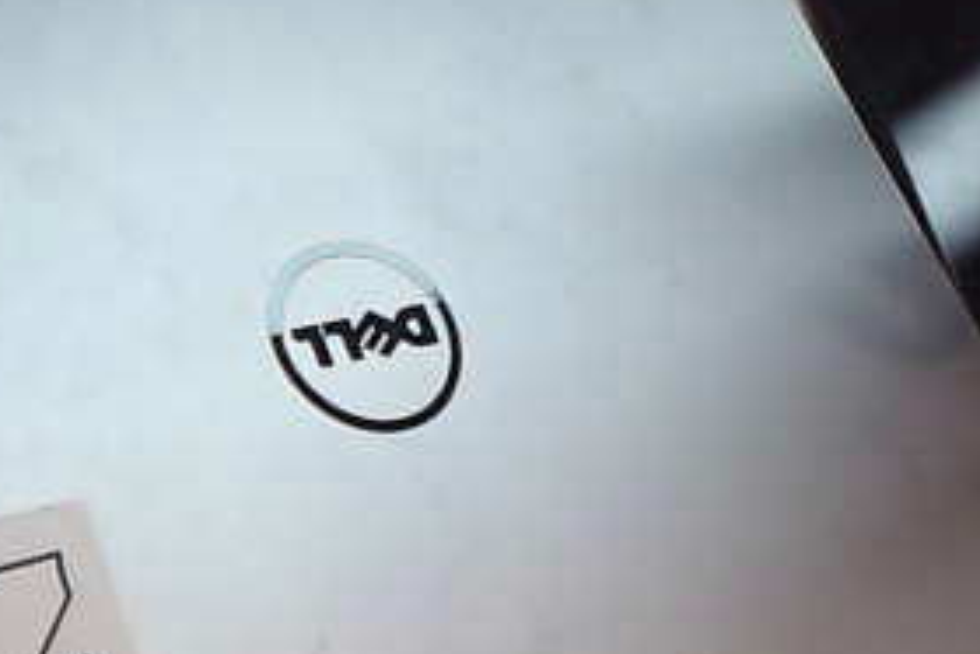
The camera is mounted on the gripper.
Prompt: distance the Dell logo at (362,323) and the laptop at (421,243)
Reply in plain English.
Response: It's about 1.0 inches.

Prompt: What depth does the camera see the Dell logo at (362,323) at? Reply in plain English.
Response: Estimated at 12.0 inches.

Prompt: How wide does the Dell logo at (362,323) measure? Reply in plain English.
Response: About 1.6 inches across.

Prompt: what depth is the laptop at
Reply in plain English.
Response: I'd say 12.7 inches.

